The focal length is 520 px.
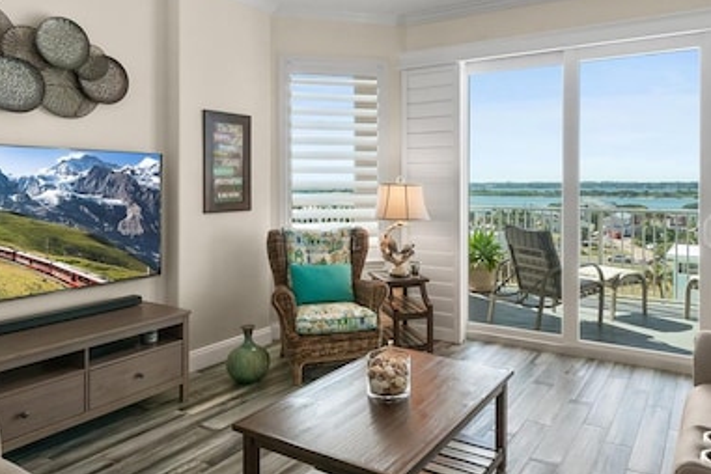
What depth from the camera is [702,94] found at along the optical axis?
326 centimetres

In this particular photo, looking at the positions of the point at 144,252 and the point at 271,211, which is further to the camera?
the point at 271,211

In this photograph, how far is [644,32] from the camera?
3353mm

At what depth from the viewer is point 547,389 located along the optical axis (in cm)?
332

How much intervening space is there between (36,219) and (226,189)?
1271 mm

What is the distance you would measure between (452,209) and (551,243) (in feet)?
2.74

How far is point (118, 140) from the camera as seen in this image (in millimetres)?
3487

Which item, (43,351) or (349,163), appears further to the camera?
(349,163)

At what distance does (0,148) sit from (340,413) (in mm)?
2244

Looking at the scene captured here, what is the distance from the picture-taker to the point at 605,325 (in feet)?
12.8

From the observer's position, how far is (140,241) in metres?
3.50

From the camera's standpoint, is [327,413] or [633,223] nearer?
[327,413]

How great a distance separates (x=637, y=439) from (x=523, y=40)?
2841mm

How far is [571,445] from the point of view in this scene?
8.58 ft

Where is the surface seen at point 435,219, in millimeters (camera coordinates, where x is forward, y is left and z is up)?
(4354, -694, 160)

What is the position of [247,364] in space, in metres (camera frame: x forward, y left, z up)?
(3.51, 0.68, -0.81)

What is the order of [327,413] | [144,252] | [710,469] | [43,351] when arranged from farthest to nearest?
[144,252], [43,351], [327,413], [710,469]

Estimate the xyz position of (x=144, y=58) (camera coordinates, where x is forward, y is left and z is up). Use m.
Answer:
(3.57, 1.40, 1.21)

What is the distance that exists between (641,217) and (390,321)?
209 centimetres

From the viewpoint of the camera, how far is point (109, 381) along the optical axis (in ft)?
9.68

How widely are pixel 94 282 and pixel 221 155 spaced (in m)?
1.21

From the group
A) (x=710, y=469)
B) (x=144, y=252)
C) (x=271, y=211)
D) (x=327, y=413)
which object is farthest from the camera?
(x=271, y=211)

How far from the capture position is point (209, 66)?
3823 millimetres
